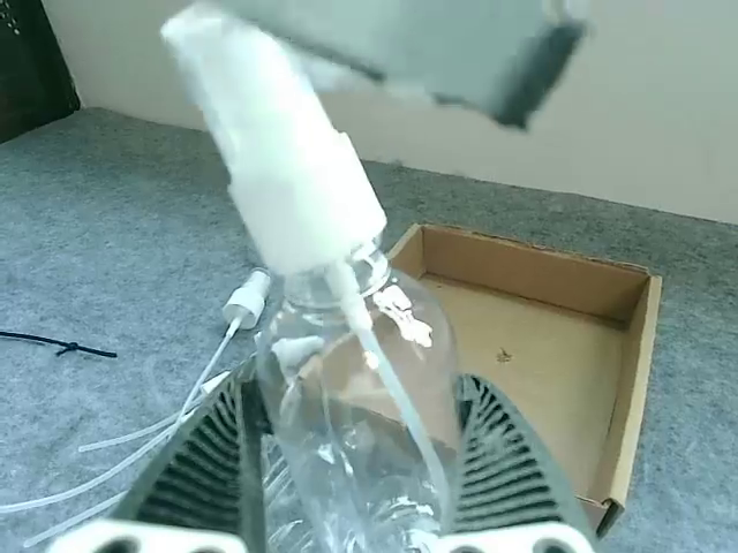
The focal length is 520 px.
(1) From where the camera is, is the point at (449, 431) the more distant one compared to the point at (712, 274)?
A) No
B) Yes
Solution: A
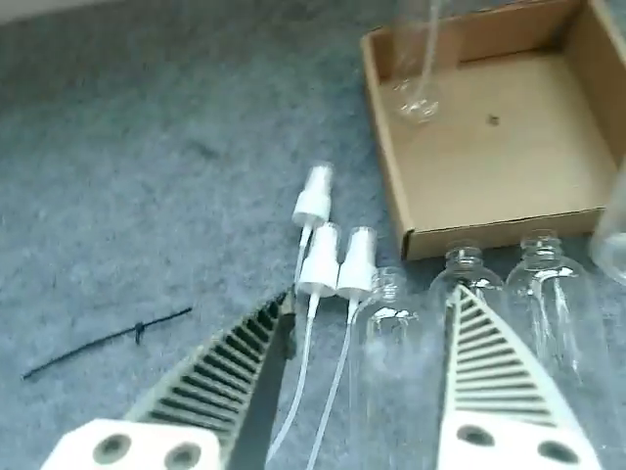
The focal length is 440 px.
(2) From where the camera is, is the point at (50, 224) the more distant one compared to the point at (245, 448)?
A) No
B) Yes
Solution: B
